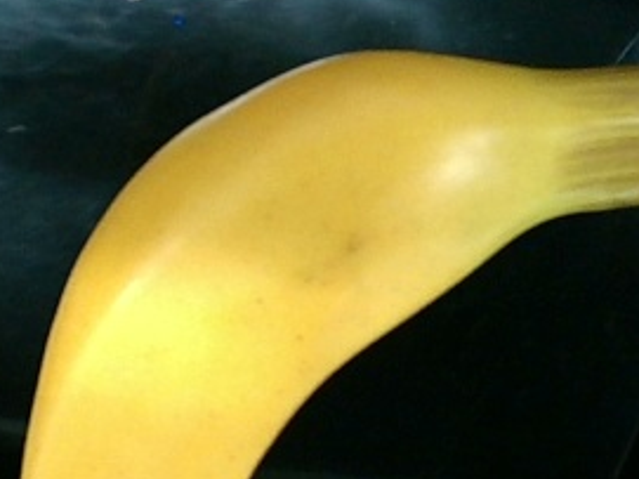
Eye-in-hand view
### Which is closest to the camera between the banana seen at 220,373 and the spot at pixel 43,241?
banana seen at 220,373

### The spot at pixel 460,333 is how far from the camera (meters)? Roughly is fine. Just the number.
0.26

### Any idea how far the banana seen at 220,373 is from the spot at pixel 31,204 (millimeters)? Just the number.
130

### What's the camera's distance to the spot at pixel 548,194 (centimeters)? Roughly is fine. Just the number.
12

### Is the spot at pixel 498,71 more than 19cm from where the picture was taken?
No.

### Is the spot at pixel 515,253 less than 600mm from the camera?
Yes.

